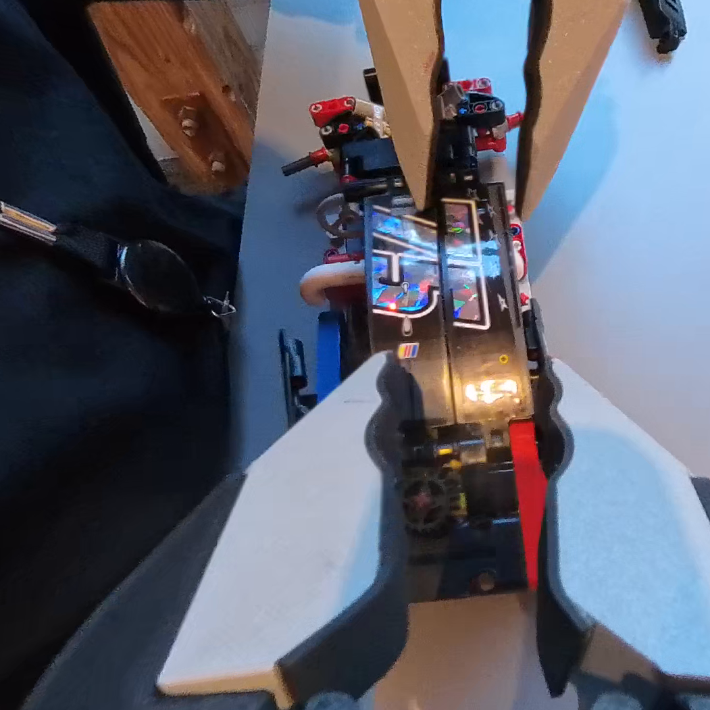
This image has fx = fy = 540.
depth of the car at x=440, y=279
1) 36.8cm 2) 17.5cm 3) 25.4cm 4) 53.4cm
2)
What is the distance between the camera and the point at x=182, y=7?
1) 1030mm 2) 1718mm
1)
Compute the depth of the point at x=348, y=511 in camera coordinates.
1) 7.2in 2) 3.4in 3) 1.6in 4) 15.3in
2)
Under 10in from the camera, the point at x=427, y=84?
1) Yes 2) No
1)
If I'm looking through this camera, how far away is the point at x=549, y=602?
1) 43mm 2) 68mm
2)
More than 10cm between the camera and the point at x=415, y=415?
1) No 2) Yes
2)
